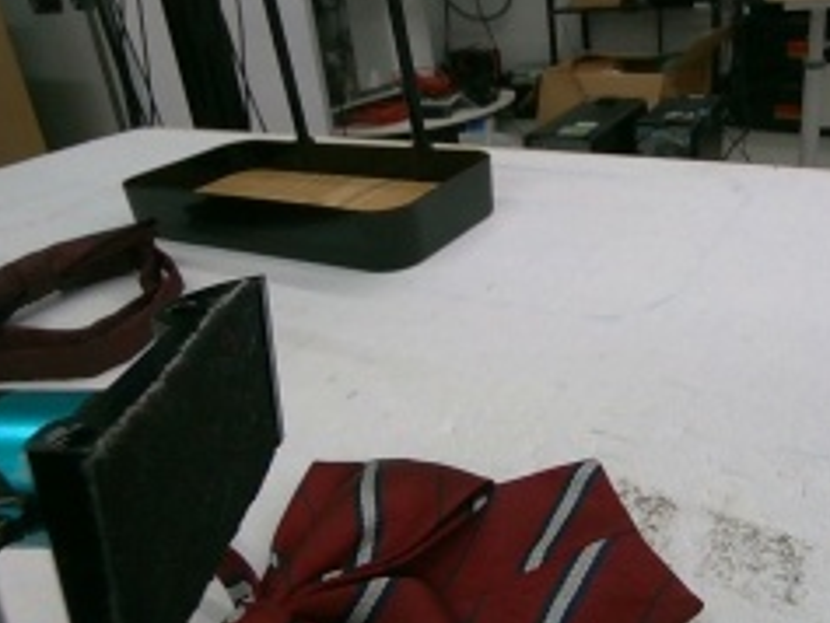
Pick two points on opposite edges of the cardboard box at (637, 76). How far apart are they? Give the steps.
Actual span: about 62.8 cm
Endpoints: (539, 95), (712, 63)
Span in the image = sqrt((712 - 539)^2 + (95 - 63)^2) = 176 px
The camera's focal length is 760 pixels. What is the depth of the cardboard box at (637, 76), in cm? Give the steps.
Distance from the camera = focal length * actual span / span in the image = 760 * 62.8 / 176 = 271.2 cm
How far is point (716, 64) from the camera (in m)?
2.825
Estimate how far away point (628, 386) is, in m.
0.244
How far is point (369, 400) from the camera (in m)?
0.252
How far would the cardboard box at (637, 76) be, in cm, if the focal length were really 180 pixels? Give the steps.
Distance from the camera = focal length * actual span / span in the image = 180 * 62.8 / 176 = 64.2 cm
